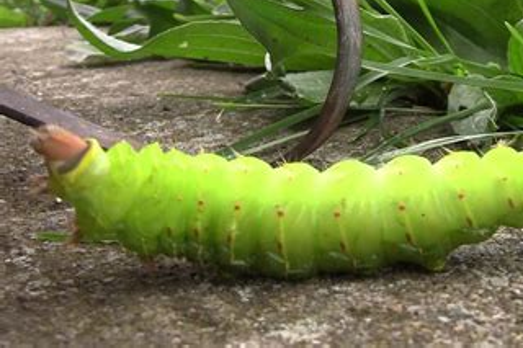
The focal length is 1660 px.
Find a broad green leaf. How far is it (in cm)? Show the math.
Position in the image: (180, 43)
Endpoints: (79, 31), (265, 51)
Size in pixels = √((265 - 79)² + (51 - 31)²) = 187 px
Actual size ≈ 4.4 cm
Distance from the camera = focal length × actual size / size in pixels = 1660 × 4.4 / 187 = 39.1 cm
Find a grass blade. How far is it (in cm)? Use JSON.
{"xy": [500, 84], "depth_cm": 31.8}
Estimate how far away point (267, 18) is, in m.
0.361
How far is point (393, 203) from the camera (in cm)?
26.9
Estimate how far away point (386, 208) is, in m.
0.269
